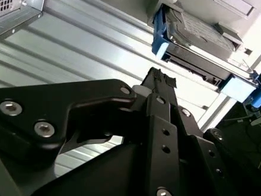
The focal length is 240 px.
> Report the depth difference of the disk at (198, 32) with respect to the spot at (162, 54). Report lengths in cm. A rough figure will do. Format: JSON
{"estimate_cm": 5}
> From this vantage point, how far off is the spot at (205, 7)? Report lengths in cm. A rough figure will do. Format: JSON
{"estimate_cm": 32}
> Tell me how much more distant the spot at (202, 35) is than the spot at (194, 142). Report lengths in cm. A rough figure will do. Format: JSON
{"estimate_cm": 15}
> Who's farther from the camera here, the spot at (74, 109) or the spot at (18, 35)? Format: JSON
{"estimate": "spot at (18, 35)"}
